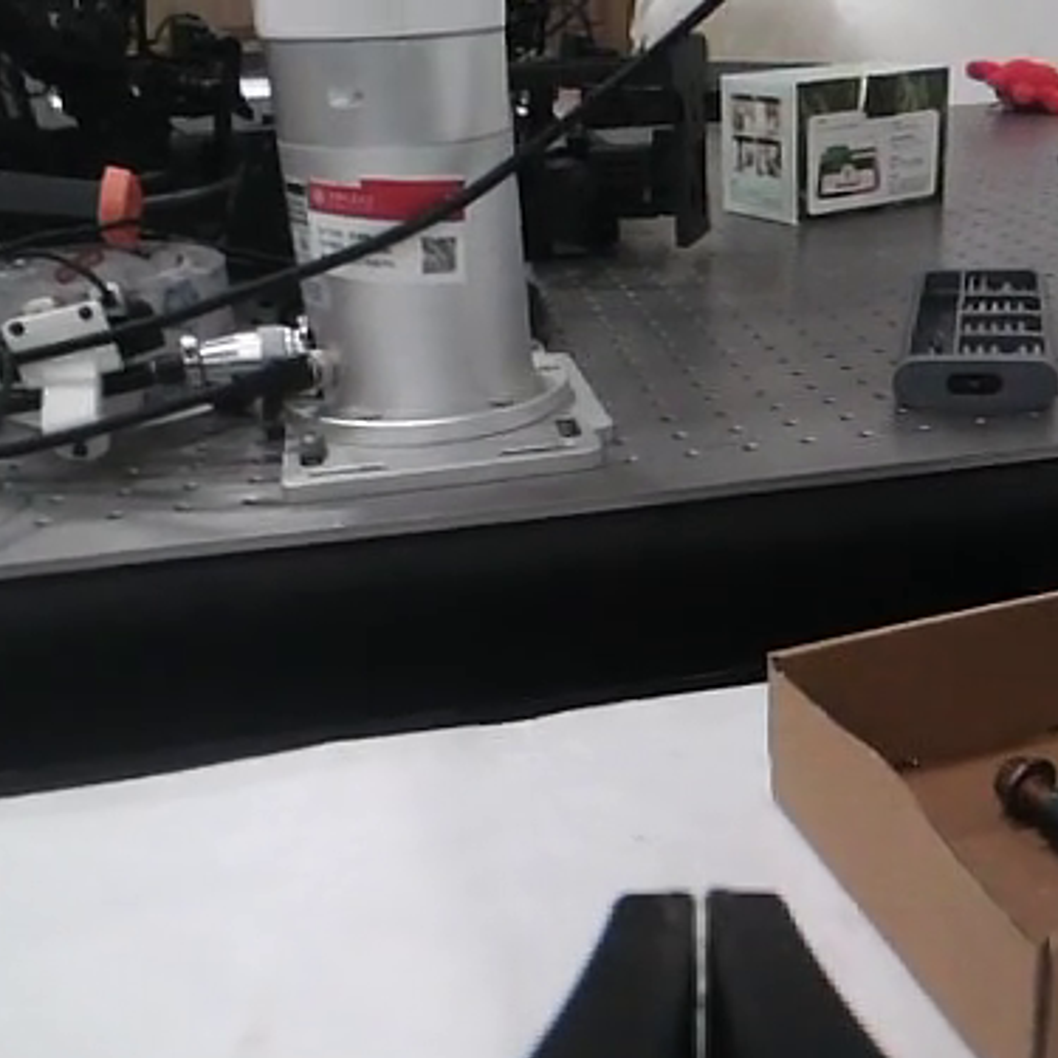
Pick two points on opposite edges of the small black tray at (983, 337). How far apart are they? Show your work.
Physical size ≈ 5.9 cm
Edge pixels: (909, 344), (1048, 344)
Apparent size = 1048 - 909 = 139 px
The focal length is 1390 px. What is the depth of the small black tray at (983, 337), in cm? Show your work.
Distance from the camera = focal length * physical size / apparent size = 1390 * 5.9 / 139 = 59.0 cm
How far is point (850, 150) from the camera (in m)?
0.99
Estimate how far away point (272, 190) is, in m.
0.76
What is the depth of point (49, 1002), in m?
0.36
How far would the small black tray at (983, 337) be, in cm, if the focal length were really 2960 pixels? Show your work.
Distance from the camera = focal length * physical size / apparent size = 2960 * 5.9 / 139 = 125.6 cm
